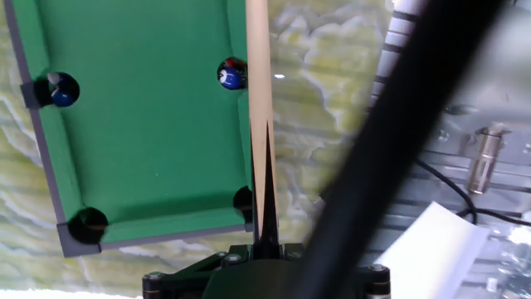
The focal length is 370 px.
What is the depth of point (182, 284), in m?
0.129
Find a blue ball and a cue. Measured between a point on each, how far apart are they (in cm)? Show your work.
Blue ball: at (229, 75), depth ≈ 40.6 cm
Cue: at (259, 58), depth ≈ 16.5 cm
Difference across the image ≈ 5.7 cm
Depth difference = 40.6 − 16.5 = 24.1 cm
Total distance = √(difference across the image² + depth difference²) = √(5.7² + 24.1²) = 24.8 cm
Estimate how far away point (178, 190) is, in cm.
42.6
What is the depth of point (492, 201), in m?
0.552
